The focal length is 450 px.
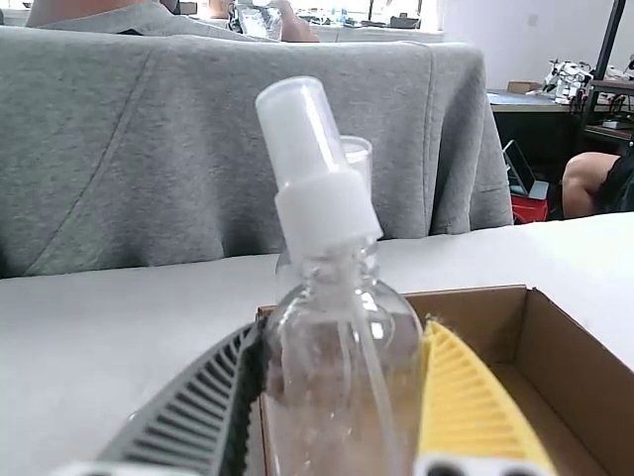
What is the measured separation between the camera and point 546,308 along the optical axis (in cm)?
23.2

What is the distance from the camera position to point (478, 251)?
415 mm

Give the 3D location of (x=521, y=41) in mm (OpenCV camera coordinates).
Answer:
(961, -935, 2122)

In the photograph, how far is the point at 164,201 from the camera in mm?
352

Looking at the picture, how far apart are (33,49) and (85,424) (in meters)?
0.237

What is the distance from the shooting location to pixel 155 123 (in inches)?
12.79

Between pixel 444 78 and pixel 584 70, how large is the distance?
1625 mm

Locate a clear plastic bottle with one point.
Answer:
(337,416)

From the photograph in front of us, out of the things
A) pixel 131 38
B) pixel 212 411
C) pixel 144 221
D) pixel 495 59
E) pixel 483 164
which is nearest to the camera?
pixel 212 411

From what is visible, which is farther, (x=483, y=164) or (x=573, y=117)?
(x=573, y=117)

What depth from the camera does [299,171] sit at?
0.108 metres

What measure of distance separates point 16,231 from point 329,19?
206.9 centimetres

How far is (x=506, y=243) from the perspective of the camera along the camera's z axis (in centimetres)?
42.9

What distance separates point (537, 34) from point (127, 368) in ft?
7.928

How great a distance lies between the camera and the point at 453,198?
44.8 centimetres

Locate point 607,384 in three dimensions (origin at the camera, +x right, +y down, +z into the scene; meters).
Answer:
(0.128, 0.064, 0.198)

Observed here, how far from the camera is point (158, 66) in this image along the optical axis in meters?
0.310

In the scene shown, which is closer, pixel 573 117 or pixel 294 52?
pixel 294 52
